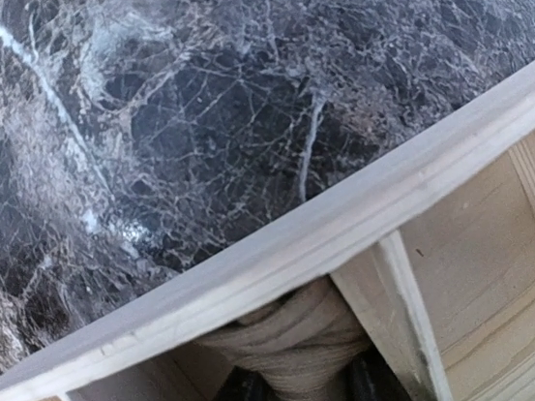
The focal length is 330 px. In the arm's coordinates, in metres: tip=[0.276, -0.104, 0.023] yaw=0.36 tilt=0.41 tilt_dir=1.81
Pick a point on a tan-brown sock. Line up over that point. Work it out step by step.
Tan-brown sock: at (302, 341)
Spot straight below the gripper: (308, 346)
Gap right in the picture ≈ -0.003 m
Gap up in the picture ≈ 0.015 m
Picture right, in the arm's axes = (cos(yaw), sin(yaw)) = (cos(0.36), sin(0.36)) = (0.936, 0.352)
Picture up, in the arm's axes = (-sin(yaw), cos(yaw)) = (-0.352, 0.936)
Move = gap right * picture right + gap up * picture up = -0.003 * (0.936, 0.352) + 0.015 * (-0.352, 0.936) = (-0.008, 0.013) m
Goal = tip + move = (0.276, -0.104) + (-0.008, 0.013) = (0.268, -0.091) m
Distance to move = sqrt((-0.008)^2 + 0.013^2) = 0.015 m
Lined up already (within 0.02 m)? 0.015 < 0.02, so yes
